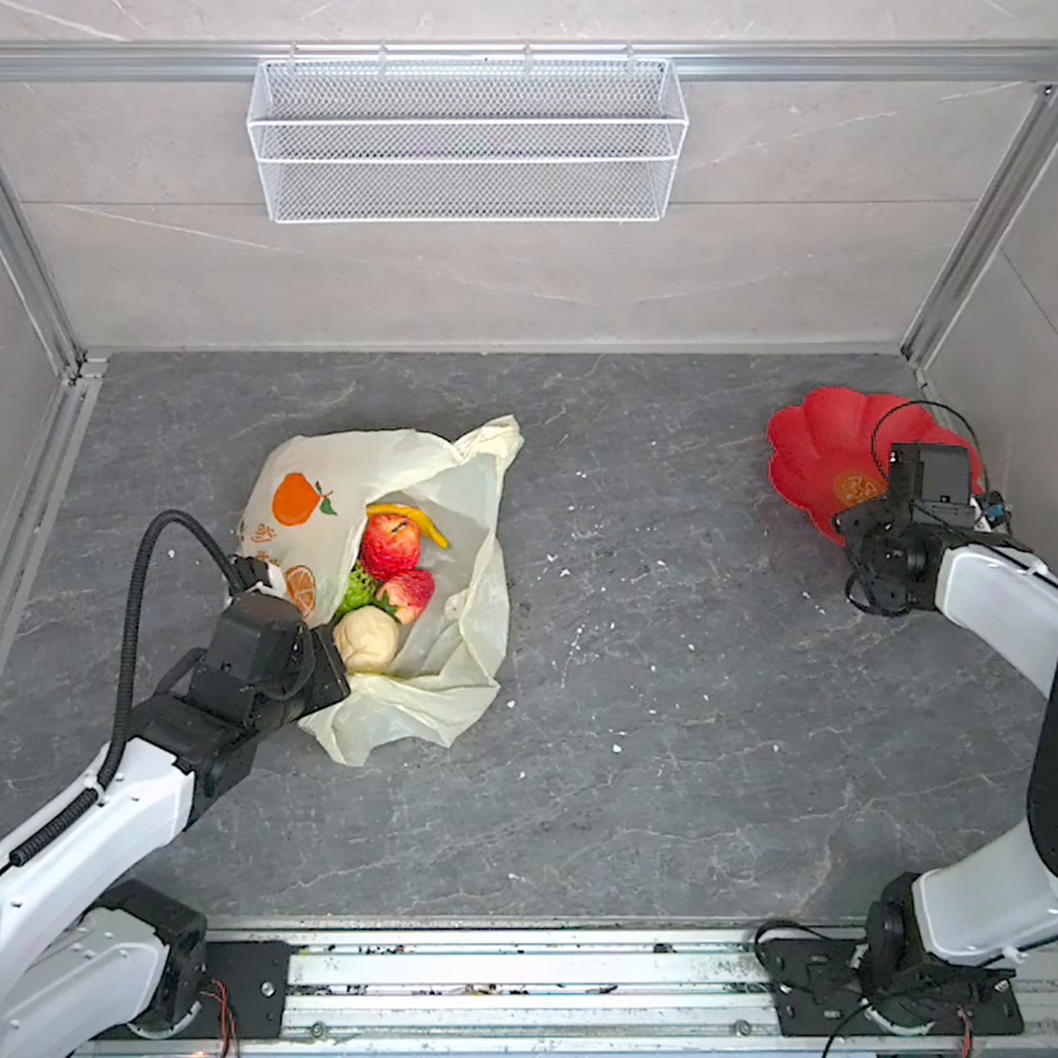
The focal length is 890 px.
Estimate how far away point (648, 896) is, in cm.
80.3
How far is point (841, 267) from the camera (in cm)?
116.1
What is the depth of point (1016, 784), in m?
0.865
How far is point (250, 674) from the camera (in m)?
0.659
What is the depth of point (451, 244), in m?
1.144
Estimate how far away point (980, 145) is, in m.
1.027
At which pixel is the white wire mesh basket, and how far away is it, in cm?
(407, 151), 95.4 cm
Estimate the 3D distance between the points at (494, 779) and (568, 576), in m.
0.243
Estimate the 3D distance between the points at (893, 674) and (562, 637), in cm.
34.8
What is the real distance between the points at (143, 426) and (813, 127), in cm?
88.8
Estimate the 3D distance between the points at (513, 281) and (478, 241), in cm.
7.5
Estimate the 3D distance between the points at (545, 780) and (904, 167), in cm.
81.2
